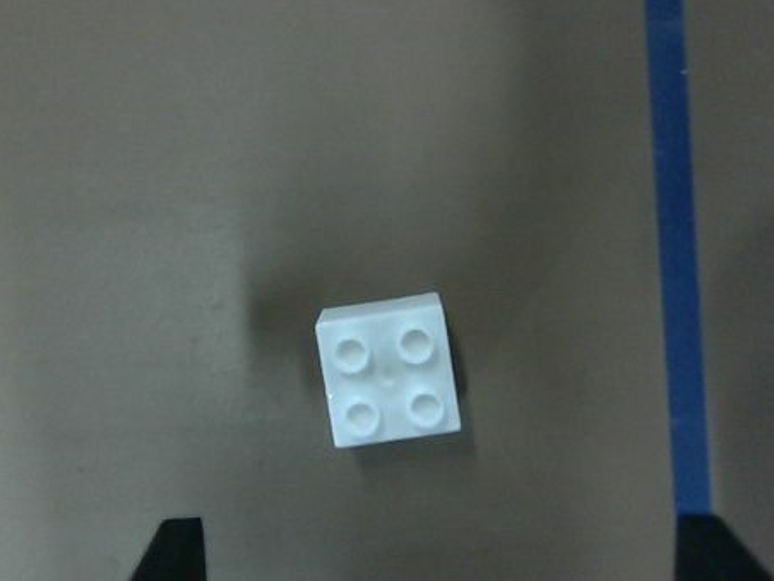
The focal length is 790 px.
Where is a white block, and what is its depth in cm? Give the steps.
Pixel: (384, 350)
Edges: (377, 303), (398, 440)
Size in pixels = sqrt((398 - 377)^2 + (440 - 303)^2) = 139 px
Actual size: about 3.3 cm
Depth = focal length * actual size / size in pixels = 790 * 3.3 / 139 = 18.8 cm
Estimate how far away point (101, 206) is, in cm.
19.5
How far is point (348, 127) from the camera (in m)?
0.192
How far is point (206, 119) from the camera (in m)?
0.192
